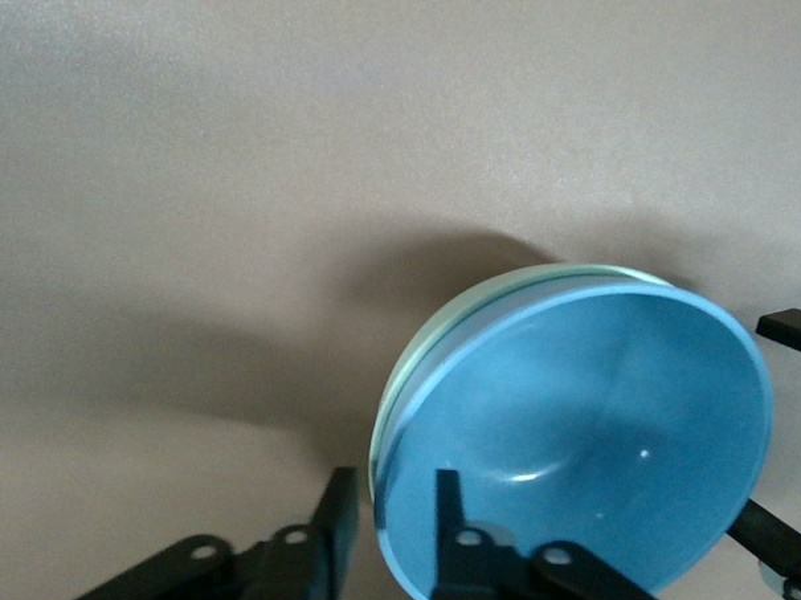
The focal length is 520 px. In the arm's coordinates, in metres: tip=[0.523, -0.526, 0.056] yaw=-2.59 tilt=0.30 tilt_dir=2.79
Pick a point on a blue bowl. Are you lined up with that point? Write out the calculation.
Blue bowl: at (596, 400)
Where the gripper would land: (395, 514)
Error right in the picture ≈ 0.092 m
Error up in the picture ≈ 0.010 m
Picture right, in the arm's axes = (cos(yaw), sin(yaw)) = (cos(-2.59), sin(-2.59)) = (-0.852, -0.524)
Picture up, in the arm's axes = (-sin(yaw), cos(yaw)) = (0.524, -0.852)
Move = error right · picture right + error up · picture up = 0.092 · (-0.852, -0.524) + 0.010 · (0.524, -0.852) = (-0.073, -0.057) m
Target = tip + move = (0.523, -0.526) + (-0.073, -0.057) = (0.450, -0.583) m
Length of the move = √((-0.073)² + (-0.057)²) = 0.093 m
Lined up (within 0.02 m)? 0.093 ≥ 0.02, so no
